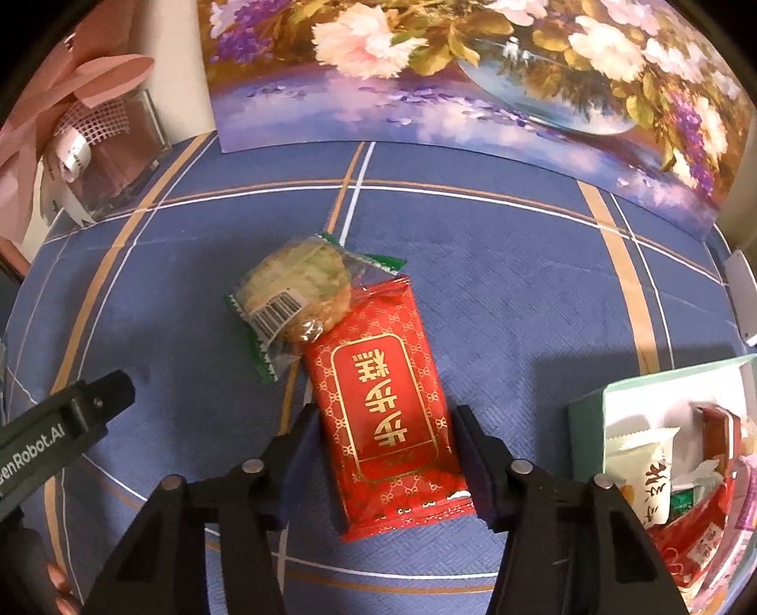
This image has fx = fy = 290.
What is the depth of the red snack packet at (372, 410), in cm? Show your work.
Actual size ~ 5.0 cm
Edges: (324, 423), (442, 393)
Size in pixels = sqrt((442 - 324)**2 + (423 - 393)**2) = 122 px
Distance from the camera = focal length * actual size / size in pixels = 290 * 5.0 / 122 = 11.9 cm
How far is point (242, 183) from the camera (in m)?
0.200
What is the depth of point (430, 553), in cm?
9.8
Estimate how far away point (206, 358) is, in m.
0.137
